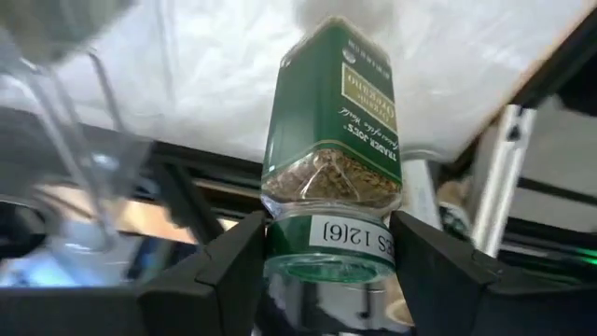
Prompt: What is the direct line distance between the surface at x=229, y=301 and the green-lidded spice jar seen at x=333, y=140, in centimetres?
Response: 5.8

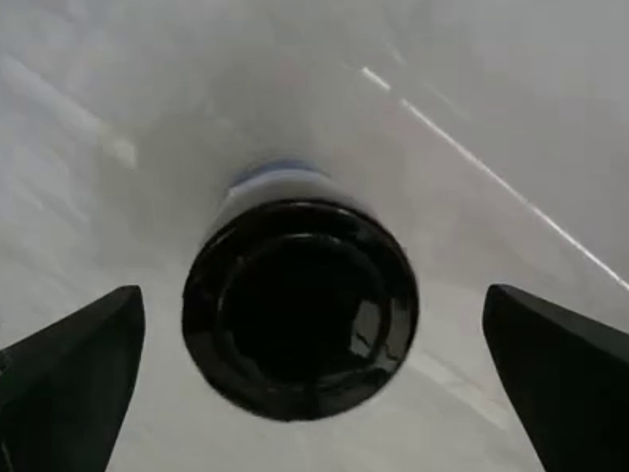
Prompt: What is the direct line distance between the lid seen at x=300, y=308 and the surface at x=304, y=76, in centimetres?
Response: 11.8

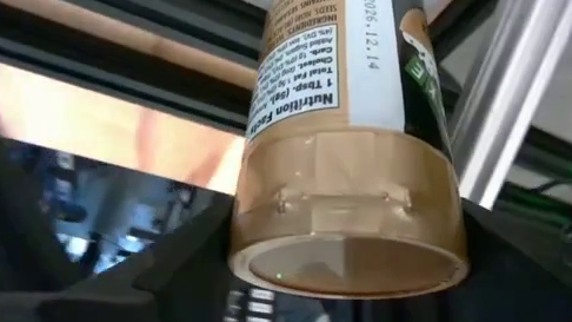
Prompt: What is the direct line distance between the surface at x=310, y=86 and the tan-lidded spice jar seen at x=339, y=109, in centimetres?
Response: 1.0

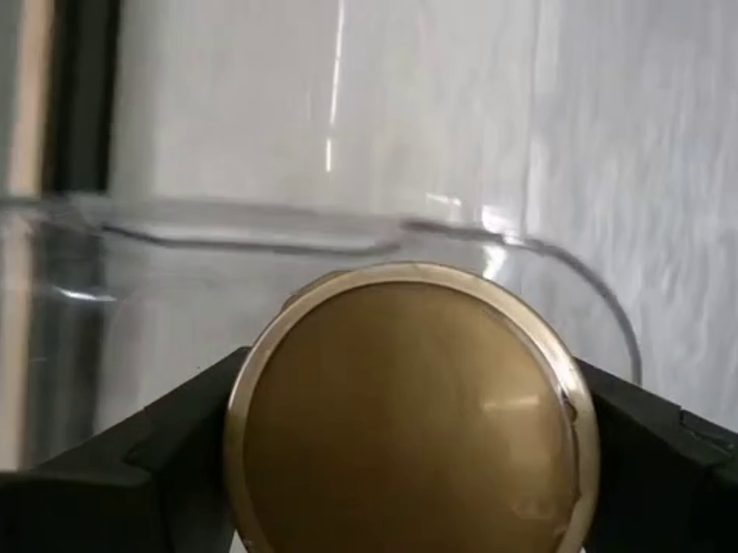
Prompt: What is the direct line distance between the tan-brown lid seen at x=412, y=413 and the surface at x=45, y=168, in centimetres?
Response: 18.9

